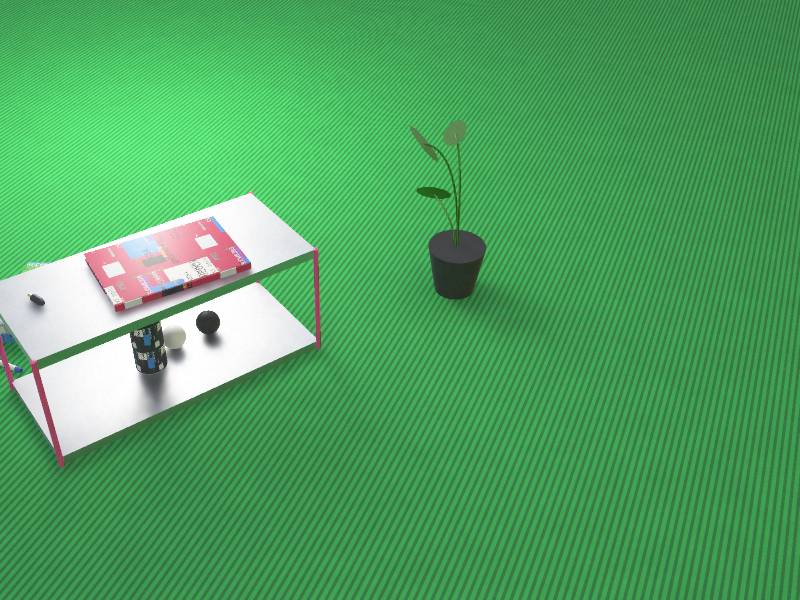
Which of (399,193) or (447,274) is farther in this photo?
(399,193)

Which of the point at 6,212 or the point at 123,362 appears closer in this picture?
the point at 123,362

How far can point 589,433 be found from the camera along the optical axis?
5.190ft

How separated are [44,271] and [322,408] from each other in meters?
0.494

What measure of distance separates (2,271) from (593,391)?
1.143 metres

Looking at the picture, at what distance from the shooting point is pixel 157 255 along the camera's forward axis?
154.7 cm

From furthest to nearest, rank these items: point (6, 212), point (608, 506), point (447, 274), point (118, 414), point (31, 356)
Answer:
point (6, 212) > point (447, 274) > point (118, 414) > point (608, 506) > point (31, 356)

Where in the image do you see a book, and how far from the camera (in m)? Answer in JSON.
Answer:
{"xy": [165, 263], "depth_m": 1.531}

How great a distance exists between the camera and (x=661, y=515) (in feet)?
4.768

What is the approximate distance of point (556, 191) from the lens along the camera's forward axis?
2160mm

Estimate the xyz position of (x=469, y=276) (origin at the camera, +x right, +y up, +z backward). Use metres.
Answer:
(0.130, 0.044, -1.808)

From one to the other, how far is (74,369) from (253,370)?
0.302 m

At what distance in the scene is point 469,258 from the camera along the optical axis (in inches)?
70.29

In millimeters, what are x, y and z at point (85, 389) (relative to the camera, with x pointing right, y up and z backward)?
(-521, -148, -1605)

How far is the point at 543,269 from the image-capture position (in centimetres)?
193.0

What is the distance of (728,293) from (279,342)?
34.45 inches

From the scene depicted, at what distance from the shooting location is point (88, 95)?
2456mm

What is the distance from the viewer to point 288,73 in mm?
2587
